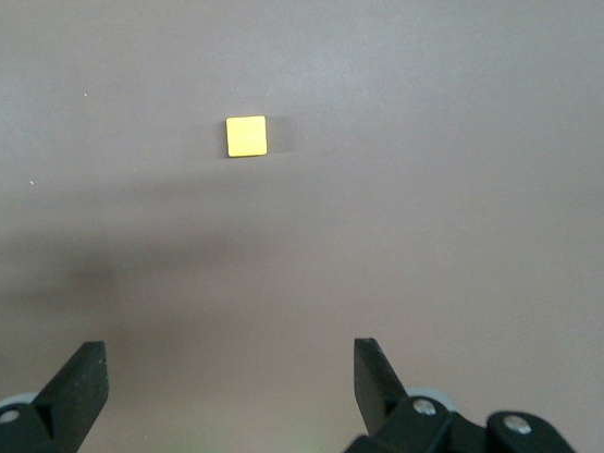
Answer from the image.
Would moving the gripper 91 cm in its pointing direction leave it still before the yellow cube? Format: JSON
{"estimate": false}
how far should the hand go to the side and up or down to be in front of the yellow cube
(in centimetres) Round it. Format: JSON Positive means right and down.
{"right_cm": 0, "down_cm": -8}
